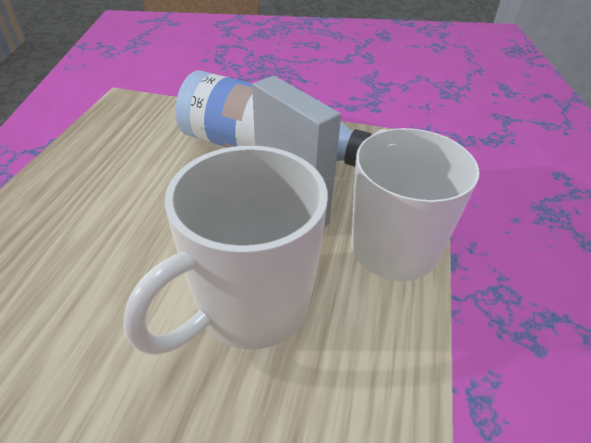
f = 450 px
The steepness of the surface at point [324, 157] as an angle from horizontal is 90°.
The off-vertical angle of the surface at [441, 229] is 4°.
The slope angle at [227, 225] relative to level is 86°.
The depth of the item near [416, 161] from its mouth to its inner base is 8 centimeters.
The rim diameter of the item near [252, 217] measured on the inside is 8 centimeters.
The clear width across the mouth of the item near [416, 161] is 7 centimeters.
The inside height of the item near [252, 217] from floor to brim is 9 centimeters.
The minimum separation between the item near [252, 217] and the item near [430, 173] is 3 centimeters.
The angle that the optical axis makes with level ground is 44°.
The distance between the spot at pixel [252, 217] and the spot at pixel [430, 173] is 13 centimeters.
